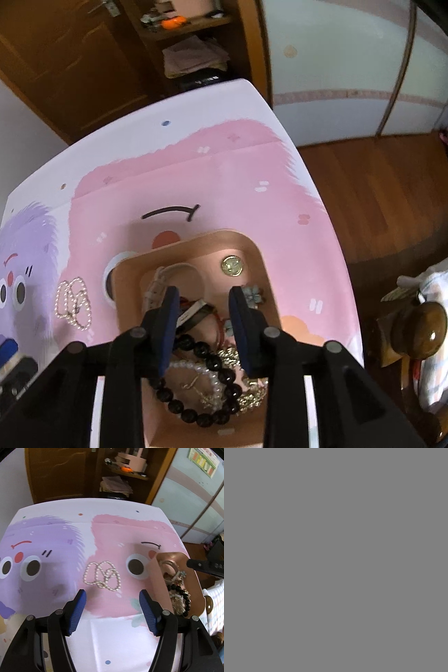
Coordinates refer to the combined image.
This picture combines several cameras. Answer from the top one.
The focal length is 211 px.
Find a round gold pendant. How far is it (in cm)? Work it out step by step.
Position in the image: (232, 266)
Endpoints: (220, 265), (242, 265)
Apparent size = 242 − 220 = 22 px
Real size ≈ 2.1 cm
Distance from the camera = focal length × real size / apparent size = 211 × 2.1 / 22 = 20.1 cm
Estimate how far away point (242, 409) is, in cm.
13.9
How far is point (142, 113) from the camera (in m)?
0.320
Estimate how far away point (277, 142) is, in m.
0.232
